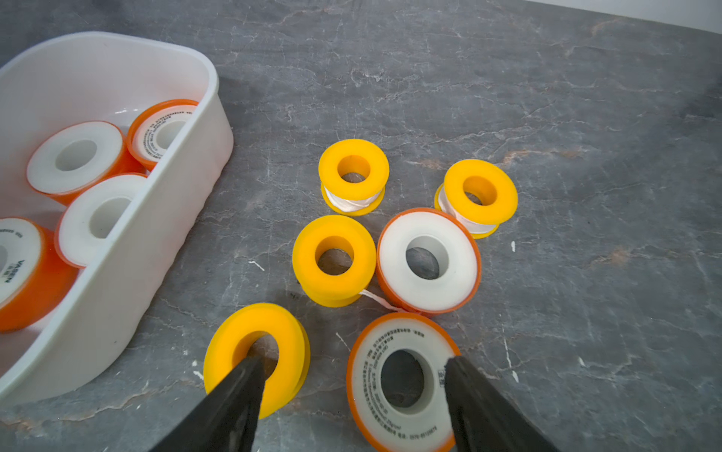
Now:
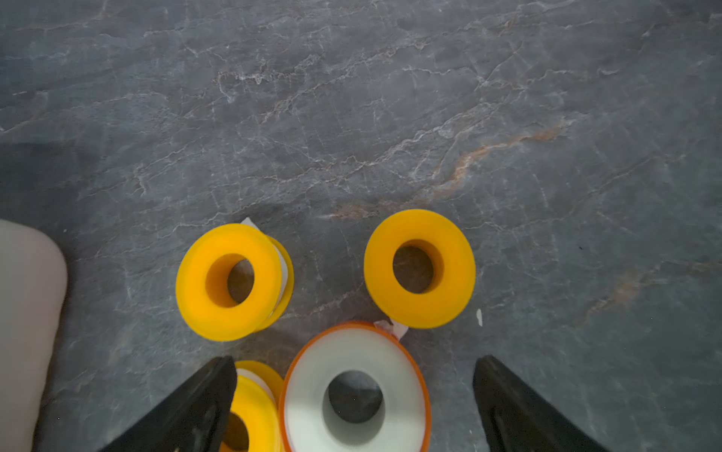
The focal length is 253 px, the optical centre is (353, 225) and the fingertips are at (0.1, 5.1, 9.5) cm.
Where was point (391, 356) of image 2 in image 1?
[456, 235]
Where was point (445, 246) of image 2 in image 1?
[498, 184]
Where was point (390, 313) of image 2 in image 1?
[458, 210]
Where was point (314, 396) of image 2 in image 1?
[401, 244]
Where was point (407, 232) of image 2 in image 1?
[473, 171]
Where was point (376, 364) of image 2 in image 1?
[445, 237]
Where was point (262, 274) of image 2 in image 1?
[376, 170]
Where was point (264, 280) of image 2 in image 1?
[377, 173]
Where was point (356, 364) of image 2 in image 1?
[431, 234]
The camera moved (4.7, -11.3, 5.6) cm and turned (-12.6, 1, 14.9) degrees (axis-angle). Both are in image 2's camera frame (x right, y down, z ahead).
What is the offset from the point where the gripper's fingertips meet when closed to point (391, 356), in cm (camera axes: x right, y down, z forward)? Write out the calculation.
Same point in image 1: (456, 235)
Lens distortion: small
Corrected for the turn = (456, 235) rotated by (12.6, -1, -14.9) degrees = (445, 153)
Parallax in y = 153 - 356 = -203 px
Pixels from centre = 153 - 225 = -72 px
Depth = (focal length × move down - pixels from centre × move ahead) / parallax = (253 × (-11.3) - (-72) × 5.6) / (-203) = (-2858.9 - (-403.2)) / (-203) = -2455.7 / (-203) = 12.1 cm
Right of the camera ≈ 1.8 cm
Down from the camera ≈ 5.9 cm
Offset = (right, down, depth) - fingertips = (1.8, 5.9, 12.1) - (0.1, 5.1, 9.5) = (1.7, 0.8, 2.6) cm
Would closing now pinch that exact spot? no
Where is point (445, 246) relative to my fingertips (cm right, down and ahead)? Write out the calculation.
Same point in image 1: (498, 184)
Lens distortion: small
Corrected for the turn = (498, 184) rotated by (12.6, -1, -14.9) degrees = (480, 86)
Parallax in y = 86 - 246 = -160 px
Pixels from centre = 86 - 225 = -139 px
Depth = (focal length × move down - pixels from centre × move ahead) / parallax = (253 × (-11.3) - (-139) × 5.6) / (-160) = (-2858.9 - (-778.4)) / (-160) = -2080.5 / (-160) = 13.0 cm
Right of the camera = (x - centre x) × depth / focal length = (445 - 353) × 13.0 / 253 = 4.7 cm
Down from the camera = (y - centre y) × depth / focal length = (246 - 225) × 13.0 / 253 = 1.1 cm
Offset = (right, down, depth) - fingertips = (4.7, 1.1, 13.0) - (0.1, 5.1, 9.5) = (4.6, -4.0, 3.5) cm
Would closing now pinch that exact spot? no
